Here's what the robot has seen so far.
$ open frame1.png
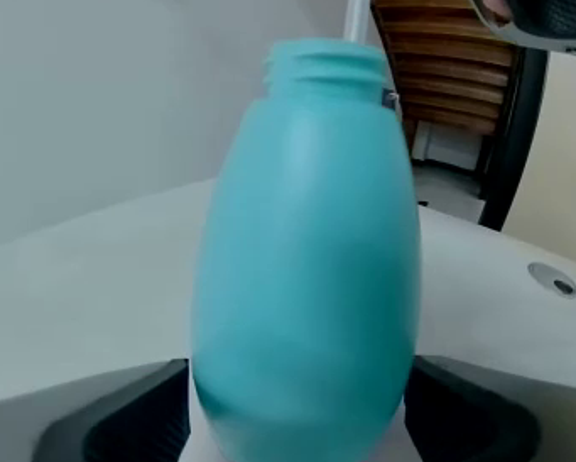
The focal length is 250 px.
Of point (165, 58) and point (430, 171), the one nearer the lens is point (165, 58).
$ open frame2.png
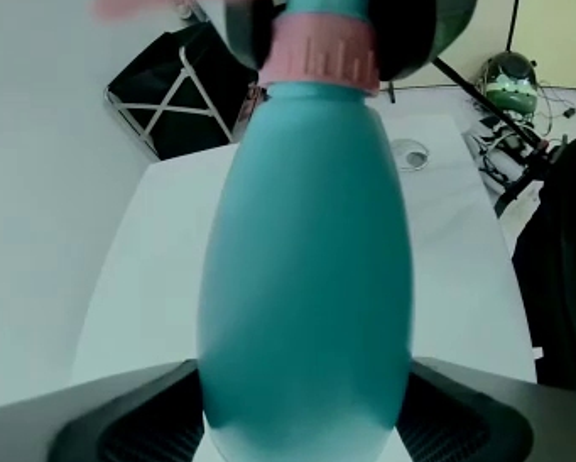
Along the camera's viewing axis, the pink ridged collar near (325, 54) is 5.5 centimetres out.
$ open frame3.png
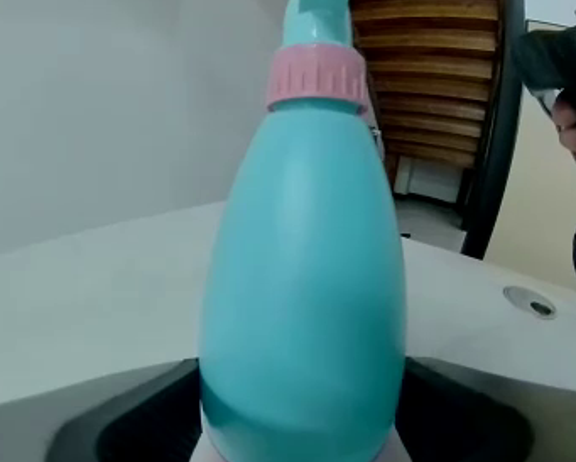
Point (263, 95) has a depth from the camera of 135.7 centimetres.
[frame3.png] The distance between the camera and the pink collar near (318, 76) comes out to 5.5 centimetres.
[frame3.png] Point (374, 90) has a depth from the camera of 237.6 centimetres.
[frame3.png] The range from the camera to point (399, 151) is 303.2 centimetres.
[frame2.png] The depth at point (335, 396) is 5.4 centimetres.
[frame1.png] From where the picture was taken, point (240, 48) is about 105.7 centimetres away.
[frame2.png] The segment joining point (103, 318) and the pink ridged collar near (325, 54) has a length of 46.4 centimetres.
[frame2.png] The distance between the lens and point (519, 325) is 18.8 centimetres.
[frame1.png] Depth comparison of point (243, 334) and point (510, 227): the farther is point (510, 227).
